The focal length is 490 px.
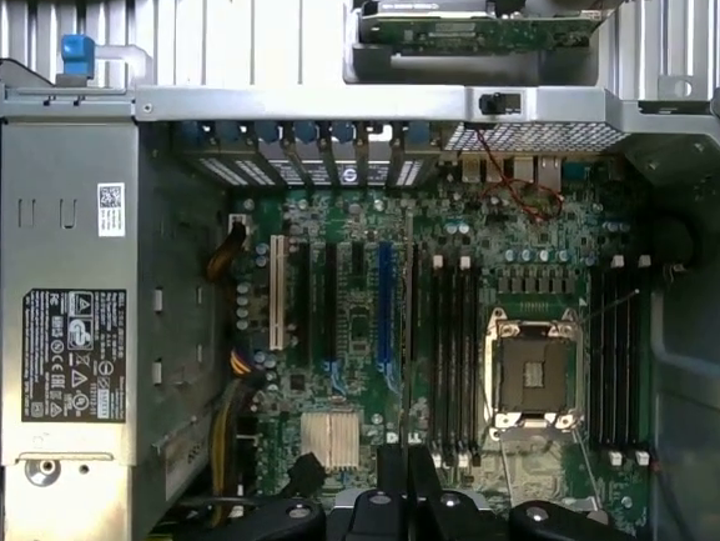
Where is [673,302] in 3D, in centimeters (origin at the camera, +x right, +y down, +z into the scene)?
(23.2, 2.4, 35.8)

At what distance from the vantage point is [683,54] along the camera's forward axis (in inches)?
15.81

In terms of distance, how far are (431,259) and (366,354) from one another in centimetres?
8.9

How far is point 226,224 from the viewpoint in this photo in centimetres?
38.5

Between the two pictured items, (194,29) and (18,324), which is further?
(194,29)

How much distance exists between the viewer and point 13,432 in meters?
0.234

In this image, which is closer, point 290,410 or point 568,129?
point 568,129

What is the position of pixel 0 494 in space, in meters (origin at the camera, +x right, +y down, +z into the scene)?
(-0.174, 0.109, 0.237)

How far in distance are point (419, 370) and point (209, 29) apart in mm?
325

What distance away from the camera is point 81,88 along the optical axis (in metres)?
0.239

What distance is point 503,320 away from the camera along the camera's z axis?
377 mm

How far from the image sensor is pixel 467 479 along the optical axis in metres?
0.379

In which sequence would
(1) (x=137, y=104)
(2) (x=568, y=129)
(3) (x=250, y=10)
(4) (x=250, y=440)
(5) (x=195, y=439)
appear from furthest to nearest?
(3) (x=250, y=10) → (4) (x=250, y=440) → (5) (x=195, y=439) → (2) (x=568, y=129) → (1) (x=137, y=104)

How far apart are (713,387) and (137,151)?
36.8 cm

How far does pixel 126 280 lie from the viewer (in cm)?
23.6

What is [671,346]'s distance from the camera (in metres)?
0.358

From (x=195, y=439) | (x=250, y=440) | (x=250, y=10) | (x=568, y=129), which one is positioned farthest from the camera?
(x=250, y=10)

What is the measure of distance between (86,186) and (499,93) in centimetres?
20.3

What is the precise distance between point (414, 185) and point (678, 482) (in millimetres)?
287

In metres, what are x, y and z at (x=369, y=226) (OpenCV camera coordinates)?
(0.008, -0.034, 0.384)

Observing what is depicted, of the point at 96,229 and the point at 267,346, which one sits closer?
the point at 96,229

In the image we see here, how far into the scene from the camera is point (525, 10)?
39.7 cm

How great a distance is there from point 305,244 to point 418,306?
0.100m
